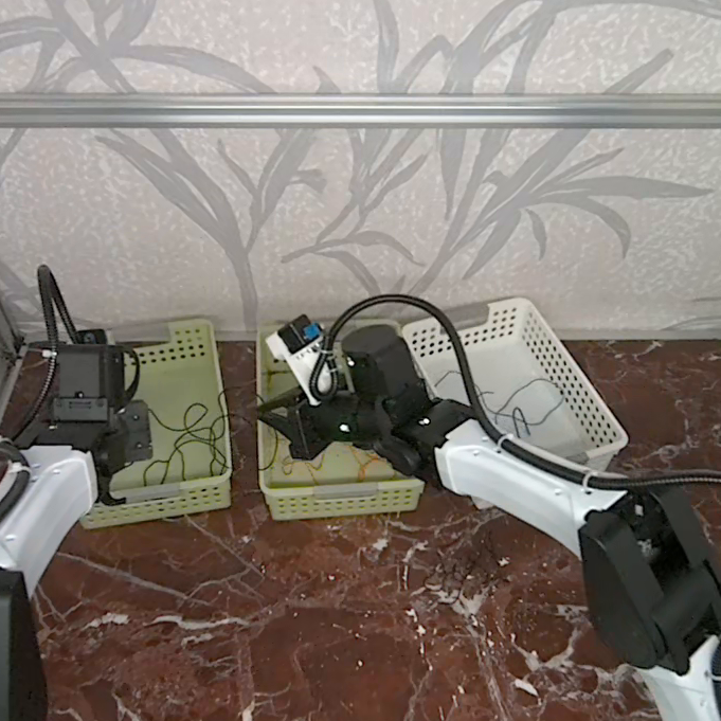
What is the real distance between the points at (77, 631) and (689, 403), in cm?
90.2
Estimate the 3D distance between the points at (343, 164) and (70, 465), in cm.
60.2
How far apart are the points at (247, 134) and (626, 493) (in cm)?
68.5
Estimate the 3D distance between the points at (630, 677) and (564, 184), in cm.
64.5
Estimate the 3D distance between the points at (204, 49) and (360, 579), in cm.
66.8
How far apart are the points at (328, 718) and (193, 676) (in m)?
0.163
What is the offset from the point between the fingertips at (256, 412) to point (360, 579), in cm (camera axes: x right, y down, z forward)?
12.4, 20.9, 4.5
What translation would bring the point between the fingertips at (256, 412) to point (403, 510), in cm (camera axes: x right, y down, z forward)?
18.2, 13.1, 10.3
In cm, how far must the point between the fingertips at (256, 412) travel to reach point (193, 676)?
31.1
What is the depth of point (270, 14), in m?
0.902
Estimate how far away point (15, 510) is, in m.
0.559
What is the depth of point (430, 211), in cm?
110.9
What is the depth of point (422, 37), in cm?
92.2
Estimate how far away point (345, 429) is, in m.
0.831
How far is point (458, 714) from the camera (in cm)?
86.8
